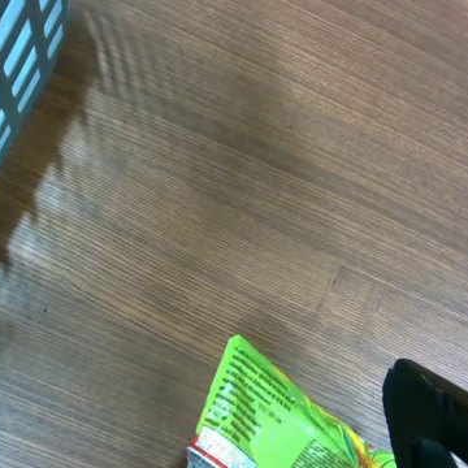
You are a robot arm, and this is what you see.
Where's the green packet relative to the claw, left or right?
right
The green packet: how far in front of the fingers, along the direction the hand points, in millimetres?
104
